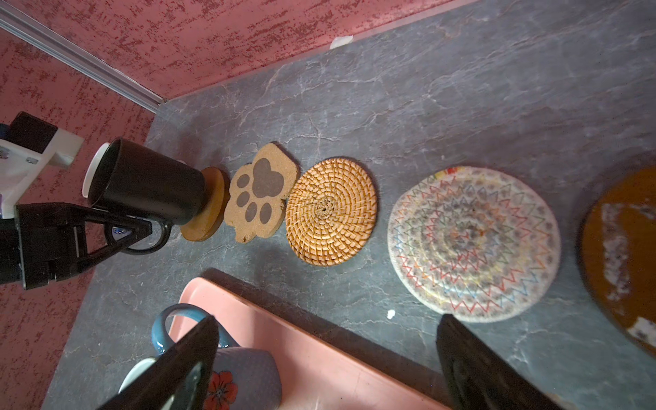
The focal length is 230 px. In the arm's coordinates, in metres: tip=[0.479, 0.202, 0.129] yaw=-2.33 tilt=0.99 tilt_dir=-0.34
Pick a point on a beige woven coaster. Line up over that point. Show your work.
Beige woven coaster: pixel (474, 244)
Where the gripper would land: (396, 316)
Offset right in the picture ≈ 0.063 m
Offset up in the picture ≈ 0.044 m
Picture right, in the arm's axes = (cos(yaw), sin(yaw)) = (cos(-2.33), sin(-2.33)) = (-0.688, -0.725)
Picture up, in the arm's axes = (-sin(yaw), cos(yaw)) = (0.725, -0.688)
Move = offset right * picture right + offset up * picture up = 0.063 * (-0.688, -0.725) + 0.044 * (0.725, -0.688) = (-0.011, -0.076) m
Goal = tip + move = (0.479, 0.202) + (-0.011, -0.076) = (0.468, 0.126) m
Length of the move = sqrt((-0.011)^2 + (-0.076)^2) = 0.077 m
Lined up to begin with (within 0.02 m)? 0.077 >= 0.02, so no
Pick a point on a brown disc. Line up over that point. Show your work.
Brown disc: pixel (213, 206)
Where the gripper would land: (396, 316)
Offset right in the picture ≈ -0.241 m
Offset up in the picture ≈ 0.132 m
Picture right, in the arm's axes = (cos(yaw), sin(yaw)) = (cos(-2.33), sin(-2.33)) = (-0.688, -0.725)
Picture up, in the arm's axes = (-sin(yaw), cos(yaw)) = (0.725, -0.688)
Move = offset right * picture right + offset up * picture up = -0.241 * (-0.688, -0.725) + 0.132 * (0.725, -0.688) = (0.262, 0.084) m
Goal = tip + move = (0.479, 0.202) + (0.262, 0.084) = (0.741, 0.286) m
Length of the move = sqrt(0.262^2 + 0.084^2) = 0.275 m
Lined up to begin with (within 0.02 m)? 0.275 >= 0.02, so no
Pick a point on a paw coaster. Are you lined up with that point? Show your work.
Paw coaster: pixel (259, 191)
Where the gripper would land: (396, 316)
Offset right in the picture ≈ -0.154 m
Offset up in the picture ≈ 0.133 m
Picture right, in the arm's axes = (cos(yaw), sin(yaw)) = (cos(-2.33), sin(-2.33)) = (-0.688, -0.725)
Picture up, in the arm's axes = (-sin(yaw), cos(yaw)) = (0.725, -0.688)
Move = offset right * picture right + offset up * picture up = -0.154 * (-0.688, -0.725) + 0.133 * (0.725, -0.688) = (0.202, 0.020) m
Goal = tip + move = (0.479, 0.202) + (0.202, 0.020) = (0.681, 0.222) m
Length of the move = sqrt(0.202^2 + 0.020^2) = 0.203 m
Lined up (within 0.02 m)? 0.203 >= 0.02, so no
